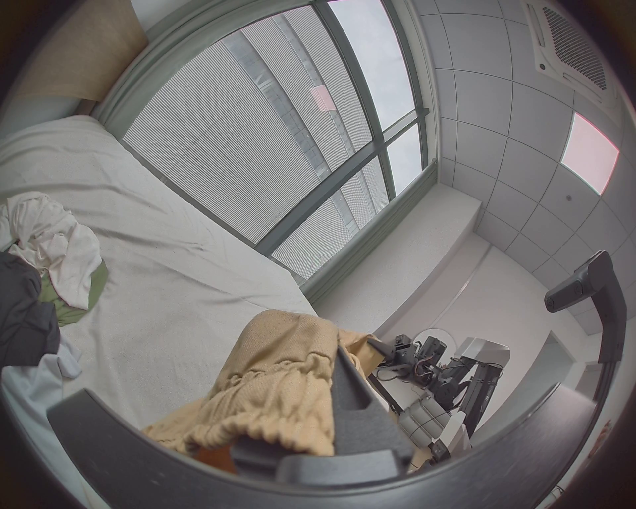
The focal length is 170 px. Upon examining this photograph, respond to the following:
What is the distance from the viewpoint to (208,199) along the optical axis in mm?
1043

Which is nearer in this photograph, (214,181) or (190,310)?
(190,310)

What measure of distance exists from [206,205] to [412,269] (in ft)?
7.125

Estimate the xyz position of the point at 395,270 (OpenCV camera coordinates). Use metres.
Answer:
(0.957, 0.198, 1.983)

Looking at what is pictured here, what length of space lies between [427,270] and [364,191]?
3.912 ft

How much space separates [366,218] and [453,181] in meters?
1.517

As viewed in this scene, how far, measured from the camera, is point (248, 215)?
51.23 inches

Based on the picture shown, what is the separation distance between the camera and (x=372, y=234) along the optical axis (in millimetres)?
2028

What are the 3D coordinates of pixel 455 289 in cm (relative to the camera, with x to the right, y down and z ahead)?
(207.3, 52.1, 210.4)

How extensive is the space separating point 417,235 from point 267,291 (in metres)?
1.992

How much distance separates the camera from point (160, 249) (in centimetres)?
42.7

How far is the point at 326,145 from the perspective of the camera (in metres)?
1.317

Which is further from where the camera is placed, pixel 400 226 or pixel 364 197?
pixel 400 226

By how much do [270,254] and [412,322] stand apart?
7.138ft

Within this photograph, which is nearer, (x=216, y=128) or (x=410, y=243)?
(x=216, y=128)

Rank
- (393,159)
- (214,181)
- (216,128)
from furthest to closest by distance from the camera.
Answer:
(393,159)
(214,181)
(216,128)

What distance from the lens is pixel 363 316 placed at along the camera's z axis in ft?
6.219

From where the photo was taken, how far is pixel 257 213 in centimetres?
133.8

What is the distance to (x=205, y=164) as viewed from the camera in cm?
91.0

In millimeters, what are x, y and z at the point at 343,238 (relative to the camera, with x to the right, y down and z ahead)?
(313, -189, 1974)

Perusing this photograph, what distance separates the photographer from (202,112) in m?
0.715

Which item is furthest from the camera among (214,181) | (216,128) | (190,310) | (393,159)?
(393,159)

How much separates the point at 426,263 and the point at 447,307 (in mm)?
895
